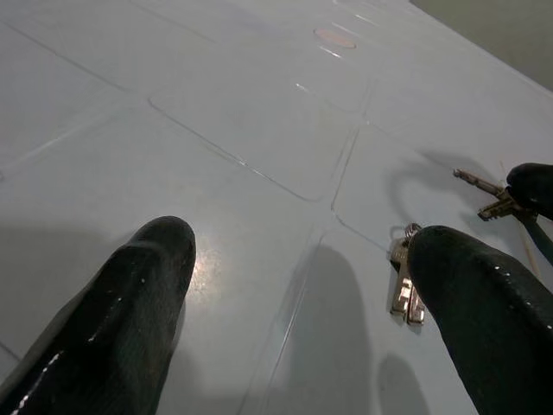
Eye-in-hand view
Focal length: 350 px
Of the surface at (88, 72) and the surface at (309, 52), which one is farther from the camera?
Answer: The farther one is the surface at (309, 52).
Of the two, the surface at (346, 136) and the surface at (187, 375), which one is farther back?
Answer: The surface at (346, 136) is further away.
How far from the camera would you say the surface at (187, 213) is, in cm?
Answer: 13.0 centimeters or so.
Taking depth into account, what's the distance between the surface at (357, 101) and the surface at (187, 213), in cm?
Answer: About 17.2 centimeters apart.
